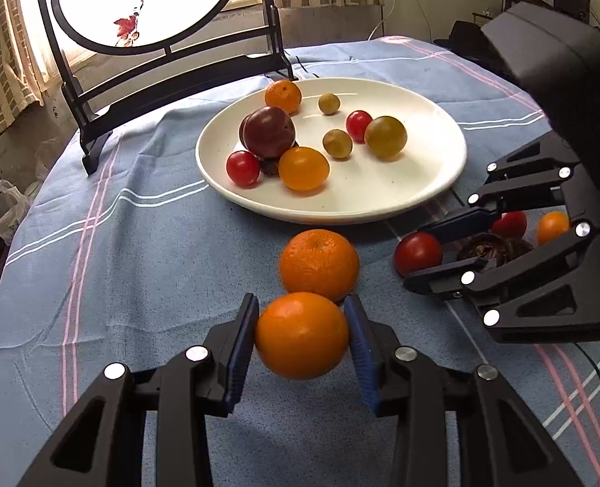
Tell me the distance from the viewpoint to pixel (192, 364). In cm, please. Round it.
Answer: 7 centimeters.
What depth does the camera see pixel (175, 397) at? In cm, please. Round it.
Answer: 6 centimeters.
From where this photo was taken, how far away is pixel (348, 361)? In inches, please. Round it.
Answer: 5 inches.
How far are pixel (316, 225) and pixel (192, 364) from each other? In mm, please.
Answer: 141 millimeters.
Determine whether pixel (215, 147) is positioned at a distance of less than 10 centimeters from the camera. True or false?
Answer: False.
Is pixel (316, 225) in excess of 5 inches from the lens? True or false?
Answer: True.
